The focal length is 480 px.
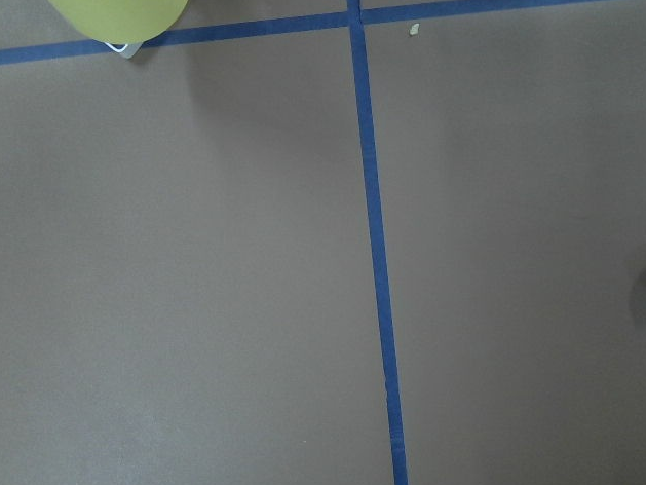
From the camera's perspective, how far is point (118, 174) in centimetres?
33.3

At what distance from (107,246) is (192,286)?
66 millimetres

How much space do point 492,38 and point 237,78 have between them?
177 millimetres

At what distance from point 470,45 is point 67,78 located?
0.278m

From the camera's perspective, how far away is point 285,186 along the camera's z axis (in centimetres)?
33.5

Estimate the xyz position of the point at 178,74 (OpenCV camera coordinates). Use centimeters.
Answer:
(-9.9, -11.5, 32.8)

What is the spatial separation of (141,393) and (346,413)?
0.151m

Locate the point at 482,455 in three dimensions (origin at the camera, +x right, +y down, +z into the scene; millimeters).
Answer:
(119, 159, 354)

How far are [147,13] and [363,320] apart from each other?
23.1cm

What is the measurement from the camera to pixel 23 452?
35.0 cm

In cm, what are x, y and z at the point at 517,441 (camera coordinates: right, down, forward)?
(14.4, 14.8, 35.4)

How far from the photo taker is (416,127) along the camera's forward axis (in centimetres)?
33.3

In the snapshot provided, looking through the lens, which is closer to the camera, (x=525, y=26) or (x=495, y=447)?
(x=525, y=26)

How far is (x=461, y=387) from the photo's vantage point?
350 millimetres

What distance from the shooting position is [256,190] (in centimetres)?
33.5

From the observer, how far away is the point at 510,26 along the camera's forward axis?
1.075 feet

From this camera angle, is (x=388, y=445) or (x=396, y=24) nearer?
(x=396, y=24)

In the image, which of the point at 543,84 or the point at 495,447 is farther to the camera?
the point at 495,447

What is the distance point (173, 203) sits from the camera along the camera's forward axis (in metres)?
0.336

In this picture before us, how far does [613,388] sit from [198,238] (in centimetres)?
32.2

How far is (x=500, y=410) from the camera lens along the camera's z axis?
351 millimetres
